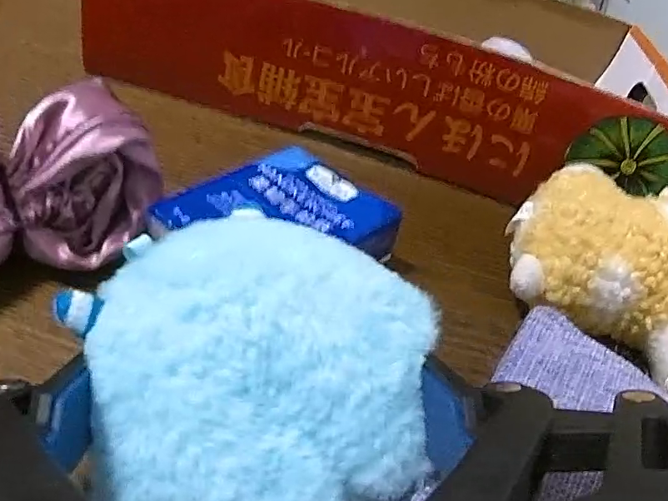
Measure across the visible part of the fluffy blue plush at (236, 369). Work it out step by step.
Real span ≈ 6.8 cm
Opposite edges: (89, 380), (426, 357)
Apparent span = √((426 - 89)² + (380 - 357)²) = 338 px
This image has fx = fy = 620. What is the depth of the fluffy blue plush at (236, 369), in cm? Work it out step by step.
Distance = focal length × real span / apparent span = 620 × 6.8 / 338 = 12.5 cm
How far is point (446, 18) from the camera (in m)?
0.460
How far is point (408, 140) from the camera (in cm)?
28.5
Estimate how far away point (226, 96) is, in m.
0.311
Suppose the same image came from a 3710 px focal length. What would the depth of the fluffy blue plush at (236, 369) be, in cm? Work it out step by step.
Distance = focal length × real span / apparent span = 3710 × 6.8 / 338 = 74.6 cm
